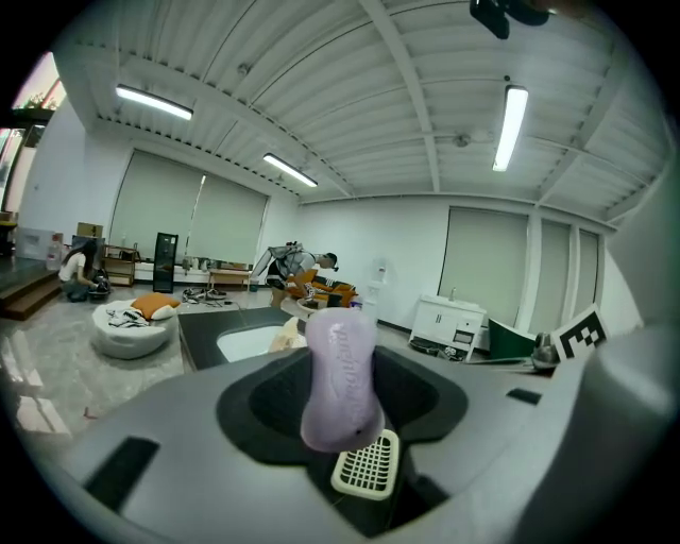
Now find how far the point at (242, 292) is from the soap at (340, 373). approximately 12.3 feet
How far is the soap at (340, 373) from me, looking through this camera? approximately 0.3 feet
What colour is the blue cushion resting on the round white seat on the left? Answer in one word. Orange
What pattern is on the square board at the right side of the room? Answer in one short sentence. It has a black and white blocky marker pattern.
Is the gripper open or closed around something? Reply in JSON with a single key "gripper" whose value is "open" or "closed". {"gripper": "closed"}
